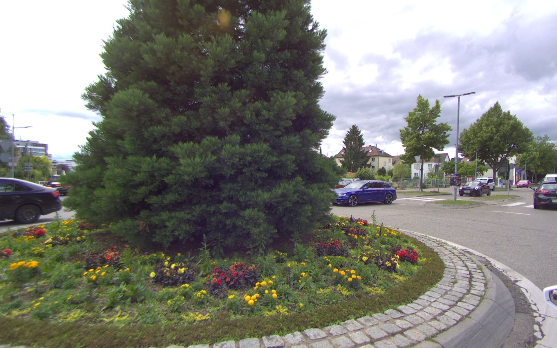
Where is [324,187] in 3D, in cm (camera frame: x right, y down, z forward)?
(90, 22, 583)

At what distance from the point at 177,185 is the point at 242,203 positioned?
1.04 metres

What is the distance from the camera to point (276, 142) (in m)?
5.18

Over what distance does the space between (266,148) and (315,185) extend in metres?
1.29

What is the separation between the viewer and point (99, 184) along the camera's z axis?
515 cm

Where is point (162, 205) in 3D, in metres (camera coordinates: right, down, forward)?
(-1.92, 0.46, 4.67)

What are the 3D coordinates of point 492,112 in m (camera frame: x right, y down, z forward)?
(32.82, -9.43, 44.26)

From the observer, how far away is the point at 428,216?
433 inches

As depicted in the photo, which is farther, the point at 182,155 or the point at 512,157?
the point at 512,157

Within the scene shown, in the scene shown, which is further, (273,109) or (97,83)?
(97,83)

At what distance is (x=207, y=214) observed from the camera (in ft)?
14.9

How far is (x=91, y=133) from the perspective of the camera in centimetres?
539

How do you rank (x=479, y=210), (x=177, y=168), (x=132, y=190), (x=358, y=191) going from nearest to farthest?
(x=177, y=168) < (x=132, y=190) < (x=479, y=210) < (x=358, y=191)

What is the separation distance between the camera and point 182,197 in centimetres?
462

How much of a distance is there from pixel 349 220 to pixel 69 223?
6.52m

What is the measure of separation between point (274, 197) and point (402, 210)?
32.5 ft

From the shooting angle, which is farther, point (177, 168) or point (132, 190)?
point (132, 190)

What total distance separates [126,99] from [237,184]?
2058mm

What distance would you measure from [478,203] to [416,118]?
50.7 ft

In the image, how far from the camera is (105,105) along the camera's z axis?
4.93 m

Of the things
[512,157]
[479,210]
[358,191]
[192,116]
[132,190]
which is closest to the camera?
[132,190]

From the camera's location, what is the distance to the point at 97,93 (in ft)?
17.7

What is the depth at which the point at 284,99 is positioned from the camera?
474 cm
